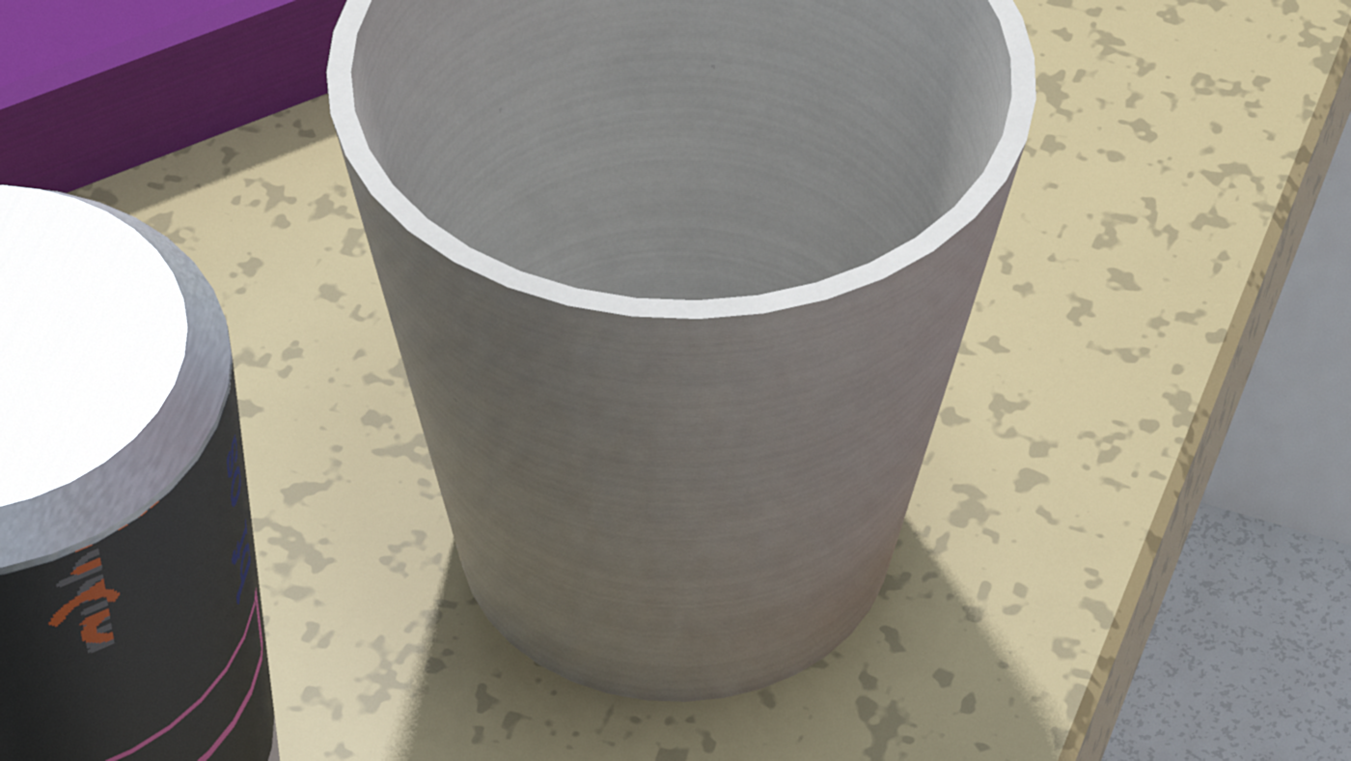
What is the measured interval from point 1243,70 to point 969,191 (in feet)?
0.53

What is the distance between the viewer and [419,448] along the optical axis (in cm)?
52.1

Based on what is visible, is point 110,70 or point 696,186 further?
point 110,70

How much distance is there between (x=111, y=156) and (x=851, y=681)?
0.15 m

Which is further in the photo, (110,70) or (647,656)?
(110,70)

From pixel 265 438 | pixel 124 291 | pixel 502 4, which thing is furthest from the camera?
pixel 265 438

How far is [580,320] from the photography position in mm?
418

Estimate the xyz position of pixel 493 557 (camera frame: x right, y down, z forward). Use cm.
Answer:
(-2.5, 2.4, 47.8)

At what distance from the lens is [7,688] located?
13.69 inches

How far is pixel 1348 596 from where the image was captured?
5.139 feet

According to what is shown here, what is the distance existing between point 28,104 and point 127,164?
0.02 m

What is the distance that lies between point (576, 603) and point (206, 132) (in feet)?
0.43

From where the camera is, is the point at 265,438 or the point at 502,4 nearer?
the point at 502,4

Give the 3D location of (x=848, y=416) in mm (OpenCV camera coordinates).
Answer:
(22, 5, 442)

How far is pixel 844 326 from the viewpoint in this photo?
0.42 metres

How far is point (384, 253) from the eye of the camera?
1.442 ft

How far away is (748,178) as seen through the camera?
0.50 meters

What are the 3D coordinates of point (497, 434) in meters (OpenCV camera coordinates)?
(-0.023, 0.007, 0.448)

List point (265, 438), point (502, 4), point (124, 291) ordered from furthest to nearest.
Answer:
point (265, 438), point (502, 4), point (124, 291)

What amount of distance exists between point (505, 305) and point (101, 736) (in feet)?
0.28

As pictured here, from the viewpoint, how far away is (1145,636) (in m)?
0.53

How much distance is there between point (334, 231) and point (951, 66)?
0.409ft

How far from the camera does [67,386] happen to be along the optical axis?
0.35 metres
